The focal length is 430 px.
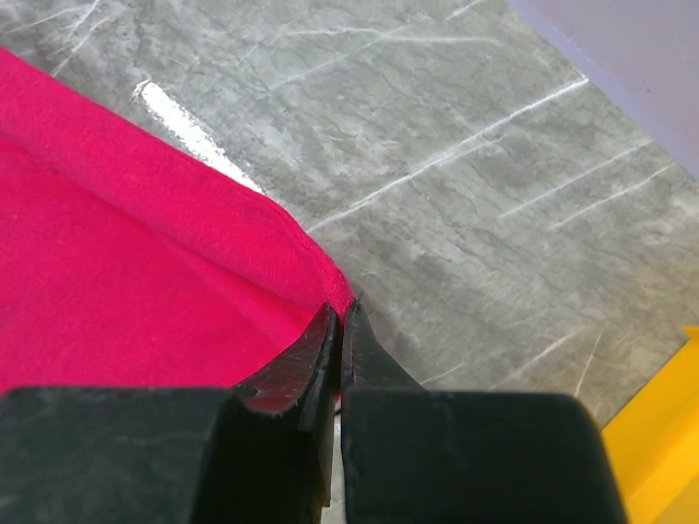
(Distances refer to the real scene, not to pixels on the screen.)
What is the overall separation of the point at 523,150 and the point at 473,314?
9.0 centimetres

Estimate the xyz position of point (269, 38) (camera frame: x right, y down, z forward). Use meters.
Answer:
(-0.048, -0.119, 0.230)

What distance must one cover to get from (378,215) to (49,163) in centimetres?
16.0

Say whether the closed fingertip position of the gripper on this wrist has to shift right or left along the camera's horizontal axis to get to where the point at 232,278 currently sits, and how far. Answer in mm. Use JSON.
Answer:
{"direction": "left", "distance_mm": 53}

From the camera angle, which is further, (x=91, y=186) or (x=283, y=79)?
(x=283, y=79)

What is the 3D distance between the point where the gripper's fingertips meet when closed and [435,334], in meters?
0.082

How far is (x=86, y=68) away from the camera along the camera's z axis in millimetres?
228

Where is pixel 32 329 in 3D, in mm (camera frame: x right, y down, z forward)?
(-159, 34, 208)

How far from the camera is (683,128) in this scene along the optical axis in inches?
8.56

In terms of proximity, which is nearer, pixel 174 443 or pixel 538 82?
pixel 174 443

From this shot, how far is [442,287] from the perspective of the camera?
0.714 ft

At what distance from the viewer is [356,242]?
220mm

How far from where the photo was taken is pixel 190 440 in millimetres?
32

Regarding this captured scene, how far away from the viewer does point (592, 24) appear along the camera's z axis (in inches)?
8.76

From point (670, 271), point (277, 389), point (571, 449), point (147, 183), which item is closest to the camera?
point (571, 449)

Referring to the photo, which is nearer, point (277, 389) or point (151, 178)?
point (277, 389)

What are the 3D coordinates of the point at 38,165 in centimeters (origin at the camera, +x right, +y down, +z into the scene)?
(-15.6, -4.6, 20.8)

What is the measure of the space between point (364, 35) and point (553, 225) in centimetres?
14.2

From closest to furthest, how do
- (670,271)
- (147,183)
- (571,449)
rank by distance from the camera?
(571,449) < (147,183) < (670,271)

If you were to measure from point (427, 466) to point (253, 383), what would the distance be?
0.056 m

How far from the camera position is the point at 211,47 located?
229mm

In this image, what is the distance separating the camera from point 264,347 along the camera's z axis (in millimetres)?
206

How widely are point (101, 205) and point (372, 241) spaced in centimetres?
13.4

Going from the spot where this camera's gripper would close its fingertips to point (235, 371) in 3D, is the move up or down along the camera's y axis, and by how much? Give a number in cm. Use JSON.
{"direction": "down", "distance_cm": 3.6}

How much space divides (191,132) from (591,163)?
0.690 feet

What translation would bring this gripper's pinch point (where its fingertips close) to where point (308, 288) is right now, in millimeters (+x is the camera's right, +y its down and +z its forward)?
(-16, -6, 35)

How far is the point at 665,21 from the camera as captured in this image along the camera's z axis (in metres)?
0.225
